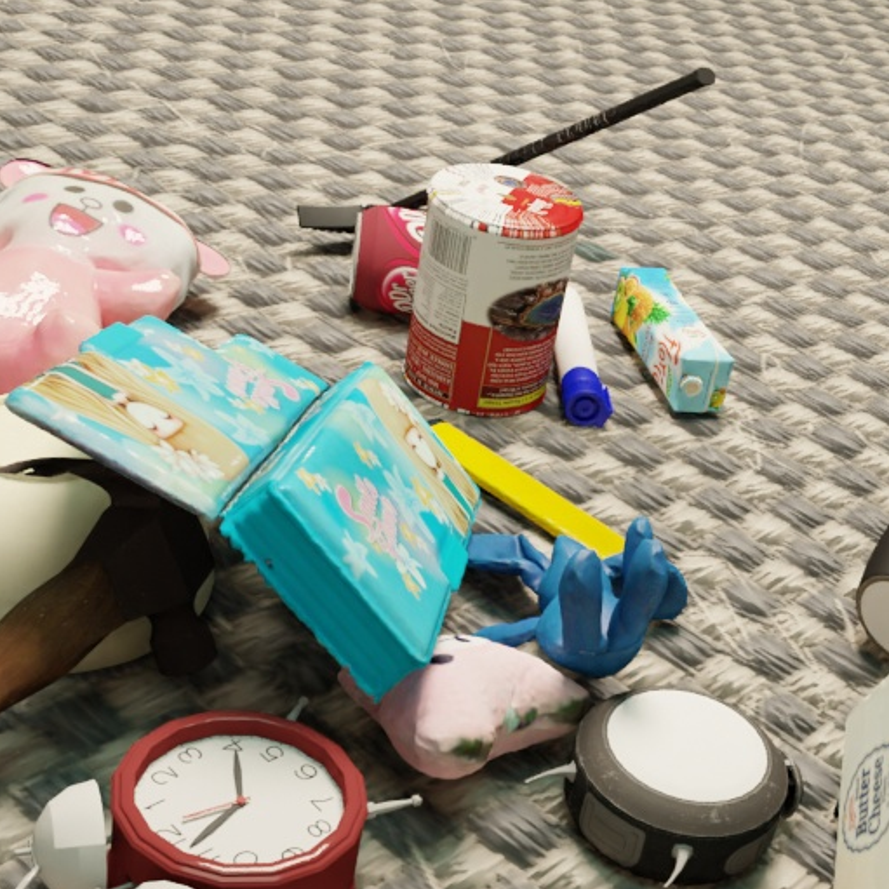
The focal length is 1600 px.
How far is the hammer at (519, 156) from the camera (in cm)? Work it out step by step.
Opposite edges: (300, 224), (714, 82)
Real span parallel to the image plane ≈ 25.4 cm
Span in the image = √((714 − 300)² + (224 − 82)²) = 438 px
Depth = focal length × real span ÷ span in the image = 1600 × 25.4 ÷ 438 = 92.8 cm
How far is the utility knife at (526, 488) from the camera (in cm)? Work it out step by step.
Opposite edges: (432, 426), (621, 549)
Real span parallel to the image plane ≈ 11.8 cm
Span in the image = √((621 − 432)² + (549 − 426)²) = 225 px
Depth = focal length × real span ÷ span in the image = 1600 × 11.8 ÷ 225 = 83.9 cm
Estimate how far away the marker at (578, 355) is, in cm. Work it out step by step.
Opposite edges: (565, 289), (603, 424)
Real span parallel to the image plane ≈ 8.5 cm
Span in the image = √((603 − 565)² + (424 − 289)²) = 140 px
Depth = focal length × real span ÷ span in the image = 1600 × 8.5 ÷ 140 = 97.1 cm
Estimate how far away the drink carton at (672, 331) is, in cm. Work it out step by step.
Opposite edges: (624, 267), (720, 410)
Real span parallel to the image plane ≈ 10.7 cm
Span in the image = √((720 − 624)² + (410 − 267)²) = 172 px
Depth = focal length × real span ÷ span in the image = 1600 × 10.7 ÷ 172 = 99.5 cm
